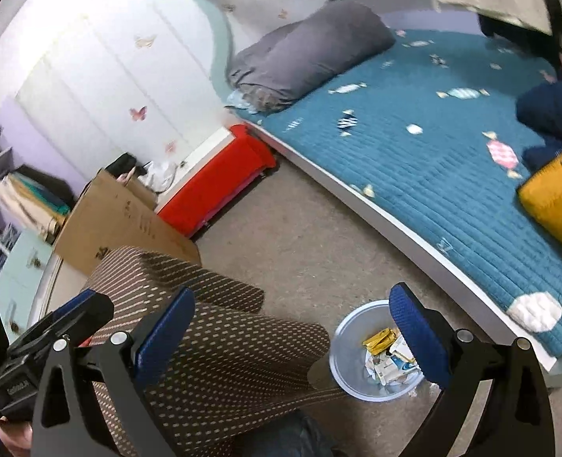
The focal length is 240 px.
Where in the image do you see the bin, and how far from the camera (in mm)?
(341, 345), 551 mm

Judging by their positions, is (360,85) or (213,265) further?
(213,265)

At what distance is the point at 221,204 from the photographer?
1525 millimetres

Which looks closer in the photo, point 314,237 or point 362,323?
point 362,323

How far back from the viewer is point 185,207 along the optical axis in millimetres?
1424

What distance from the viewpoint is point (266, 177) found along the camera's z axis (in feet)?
5.22

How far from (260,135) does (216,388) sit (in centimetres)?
132.8

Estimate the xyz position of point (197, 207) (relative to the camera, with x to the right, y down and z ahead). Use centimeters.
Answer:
(-52.9, -12.8, 146.3)

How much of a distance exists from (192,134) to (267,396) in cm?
163.6

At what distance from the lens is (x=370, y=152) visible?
58.0 cm

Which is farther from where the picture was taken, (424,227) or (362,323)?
(362,323)

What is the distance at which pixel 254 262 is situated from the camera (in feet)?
3.98

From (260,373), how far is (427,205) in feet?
1.40

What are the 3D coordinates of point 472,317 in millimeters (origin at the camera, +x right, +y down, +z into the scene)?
(387, 188, 356)

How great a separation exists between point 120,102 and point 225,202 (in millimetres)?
1034

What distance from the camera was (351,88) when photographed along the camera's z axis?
0.86 metres

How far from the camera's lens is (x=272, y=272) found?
3.636 ft

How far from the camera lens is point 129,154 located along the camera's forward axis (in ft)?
4.39
